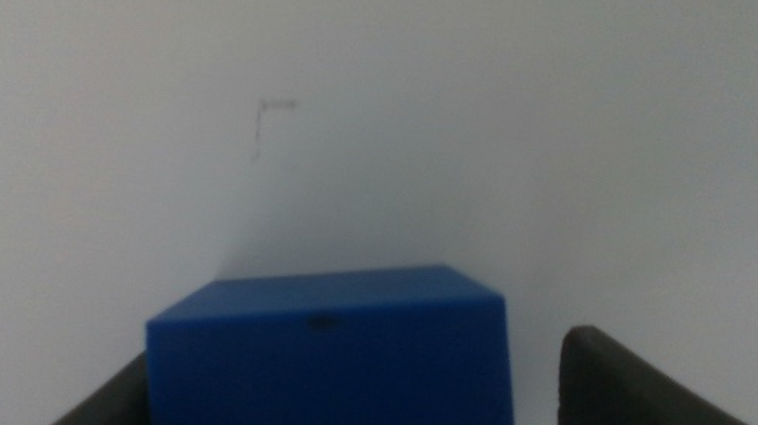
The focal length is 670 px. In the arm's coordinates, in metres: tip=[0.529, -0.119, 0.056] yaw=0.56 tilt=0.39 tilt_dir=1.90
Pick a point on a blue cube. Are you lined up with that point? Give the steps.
Blue cube: pixel (333, 379)
Spot straight below the gripper: (382, 389)
Offset right in the image ≈ -0.010 m
Offset up in the image ≈ 0.007 m
Image right, in the arm's axes = (cos(yaw), sin(yaw)) = (cos(0.56), sin(0.56)) = (0.847, 0.531)
Image up, in the arm's axes = (-sin(yaw), cos(yaw)) = (-0.531, 0.847)
Move = offset right · image right + offset up · image up = -0.010 · (0.847, 0.531) + 0.007 · (-0.531, 0.847) = (-0.012, 0.001) m
Goal = tip + move = (0.529, -0.119) + (-0.012, 0.001) = (0.517, -0.118) m
Length of the move = √((-0.012)² + 0.001²) = 0.012 m
Lined up (within 0.02 m)? 0.012 < 0.02, so yes
